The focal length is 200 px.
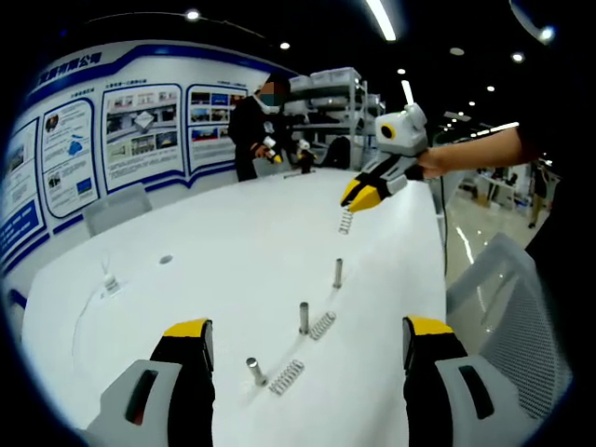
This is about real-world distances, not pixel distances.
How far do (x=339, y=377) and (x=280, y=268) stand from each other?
0.25 m

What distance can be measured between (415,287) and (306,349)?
240mm

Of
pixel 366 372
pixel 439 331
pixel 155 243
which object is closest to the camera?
pixel 439 331

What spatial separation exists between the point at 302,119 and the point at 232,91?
3.397 ft

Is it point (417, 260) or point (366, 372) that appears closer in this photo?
point (366, 372)

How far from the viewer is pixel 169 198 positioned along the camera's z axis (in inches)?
71.14

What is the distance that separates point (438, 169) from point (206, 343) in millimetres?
374

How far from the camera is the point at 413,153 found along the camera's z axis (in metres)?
0.25

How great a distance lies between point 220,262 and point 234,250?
0.05 metres

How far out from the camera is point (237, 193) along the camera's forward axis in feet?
3.23

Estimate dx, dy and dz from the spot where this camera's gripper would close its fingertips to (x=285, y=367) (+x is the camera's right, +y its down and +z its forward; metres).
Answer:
(-0.027, 0.117, 0.088)

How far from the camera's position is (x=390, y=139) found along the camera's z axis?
0.26 m

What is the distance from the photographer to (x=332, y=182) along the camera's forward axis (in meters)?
1.21

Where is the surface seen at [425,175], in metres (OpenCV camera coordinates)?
(0.214, -0.093, 0.293)

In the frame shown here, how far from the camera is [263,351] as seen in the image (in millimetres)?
225

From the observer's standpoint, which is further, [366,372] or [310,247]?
[310,247]

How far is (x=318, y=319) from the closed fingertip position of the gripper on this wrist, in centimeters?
18.3

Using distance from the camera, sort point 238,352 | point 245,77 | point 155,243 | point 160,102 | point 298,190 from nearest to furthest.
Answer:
point 238,352 < point 155,243 < point 298,190 < point 160,102 < point 245,77

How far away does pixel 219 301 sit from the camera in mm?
306

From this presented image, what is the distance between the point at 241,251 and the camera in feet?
1.50

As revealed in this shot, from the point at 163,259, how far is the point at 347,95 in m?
2.88

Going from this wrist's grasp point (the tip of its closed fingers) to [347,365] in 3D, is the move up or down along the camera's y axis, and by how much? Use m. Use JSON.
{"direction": "down", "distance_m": 0.117}

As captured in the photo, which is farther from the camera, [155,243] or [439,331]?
[155,243]

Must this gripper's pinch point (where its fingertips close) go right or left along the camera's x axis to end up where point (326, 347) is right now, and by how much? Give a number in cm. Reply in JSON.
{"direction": "right", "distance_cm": 2.7}

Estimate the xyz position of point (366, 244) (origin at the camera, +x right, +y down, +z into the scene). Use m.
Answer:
(0.159, 0.041, 0.486)

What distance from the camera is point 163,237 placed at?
51.9 cm

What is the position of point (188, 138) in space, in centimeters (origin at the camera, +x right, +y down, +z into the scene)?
(-130.2, -101.5, 177.8)
